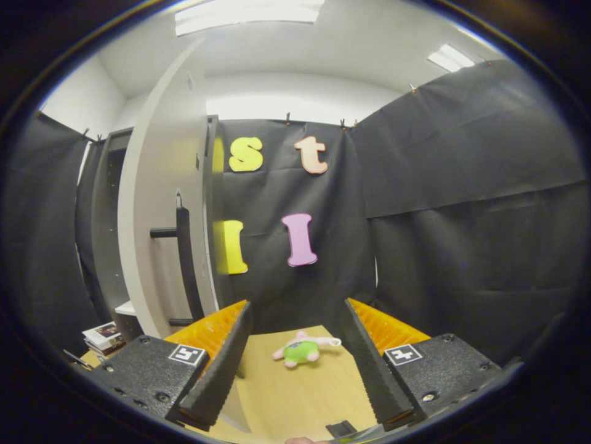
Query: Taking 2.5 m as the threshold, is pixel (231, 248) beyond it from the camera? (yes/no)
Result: no
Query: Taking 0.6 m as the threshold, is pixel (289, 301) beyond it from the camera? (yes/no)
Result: yes
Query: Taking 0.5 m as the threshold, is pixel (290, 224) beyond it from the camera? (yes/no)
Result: yes
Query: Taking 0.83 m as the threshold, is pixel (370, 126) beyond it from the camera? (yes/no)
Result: yes
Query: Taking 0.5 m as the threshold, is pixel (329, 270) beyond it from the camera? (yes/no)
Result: yes
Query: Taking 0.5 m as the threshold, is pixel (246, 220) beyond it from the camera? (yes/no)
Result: yes
